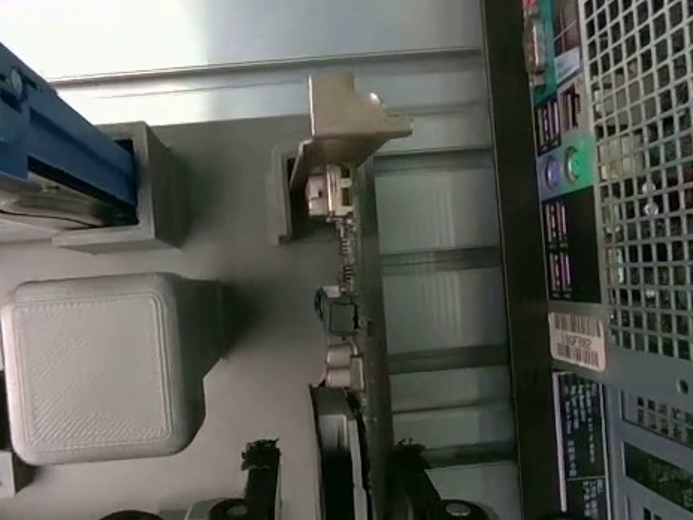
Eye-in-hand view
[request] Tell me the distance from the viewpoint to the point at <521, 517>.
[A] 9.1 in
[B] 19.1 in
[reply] [A] 9.1 in
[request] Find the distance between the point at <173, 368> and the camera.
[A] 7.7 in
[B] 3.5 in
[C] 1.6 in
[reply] [B] 3.5 in
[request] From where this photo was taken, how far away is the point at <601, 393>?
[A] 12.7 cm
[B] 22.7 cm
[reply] [B] 22.7 cm
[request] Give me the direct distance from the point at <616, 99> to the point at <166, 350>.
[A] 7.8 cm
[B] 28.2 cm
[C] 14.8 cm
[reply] [C] 14.8 cm
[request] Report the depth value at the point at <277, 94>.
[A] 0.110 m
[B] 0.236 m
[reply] [B] 0.236 m
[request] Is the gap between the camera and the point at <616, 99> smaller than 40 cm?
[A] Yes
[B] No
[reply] [A] Yes
